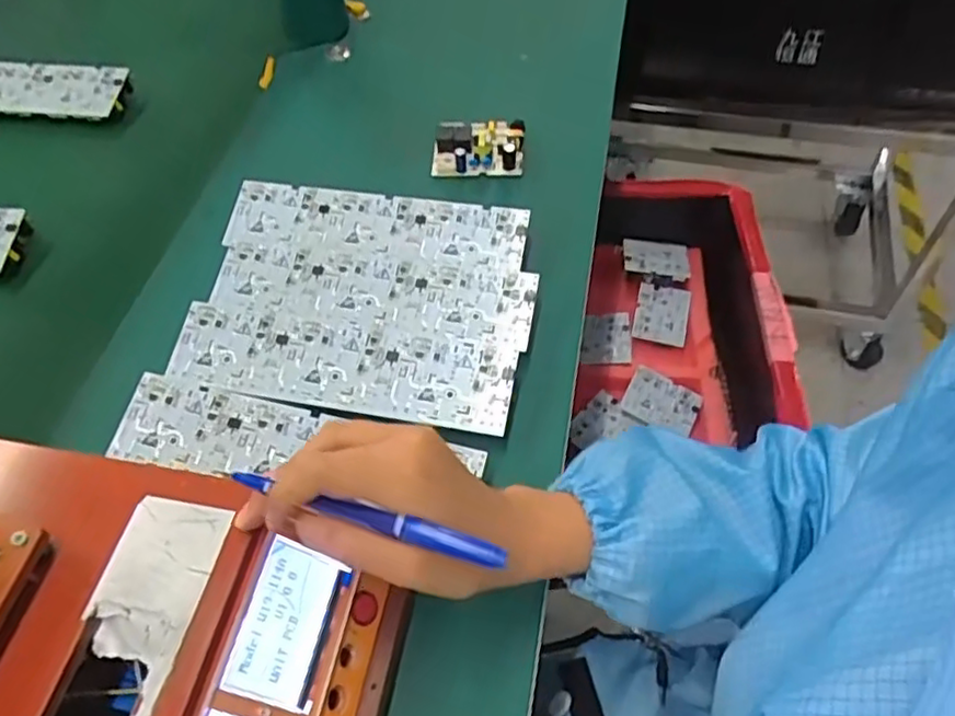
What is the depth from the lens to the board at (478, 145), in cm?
61.0
